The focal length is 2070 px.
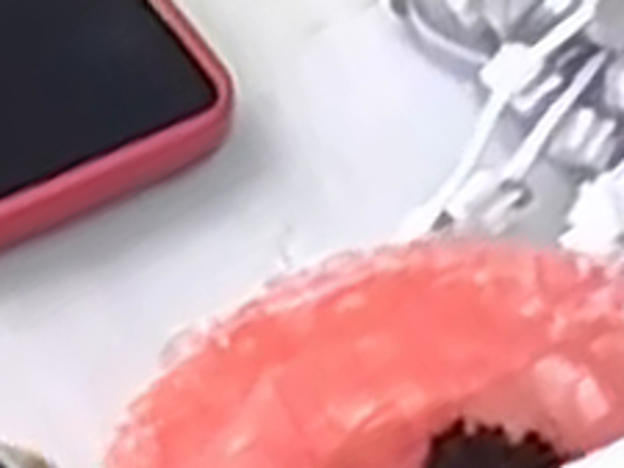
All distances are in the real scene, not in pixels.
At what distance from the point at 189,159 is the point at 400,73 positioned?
5.3cm

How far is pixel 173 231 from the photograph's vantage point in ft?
1.31

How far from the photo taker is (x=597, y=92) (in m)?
0.41

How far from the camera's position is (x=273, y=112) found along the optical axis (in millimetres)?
418

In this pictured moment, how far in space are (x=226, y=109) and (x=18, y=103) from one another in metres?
0.04

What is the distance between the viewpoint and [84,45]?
406 mm

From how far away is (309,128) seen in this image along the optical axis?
41.8 centimetres

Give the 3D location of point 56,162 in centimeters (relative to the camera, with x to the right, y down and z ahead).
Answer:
(-4.8, -1.4, 38.8)

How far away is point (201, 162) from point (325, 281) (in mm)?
84

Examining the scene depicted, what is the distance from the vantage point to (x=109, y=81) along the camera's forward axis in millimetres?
400

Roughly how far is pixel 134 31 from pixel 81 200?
0.04 meters

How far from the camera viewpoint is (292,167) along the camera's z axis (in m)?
0.41

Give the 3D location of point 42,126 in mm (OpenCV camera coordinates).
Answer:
(-51, -21, 390)

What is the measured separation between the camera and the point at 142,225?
398mm

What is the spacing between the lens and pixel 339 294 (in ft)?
1.08

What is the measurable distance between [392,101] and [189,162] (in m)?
0.05

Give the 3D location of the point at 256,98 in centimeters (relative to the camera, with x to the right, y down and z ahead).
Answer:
(-1.1, -2.7, 42.0)
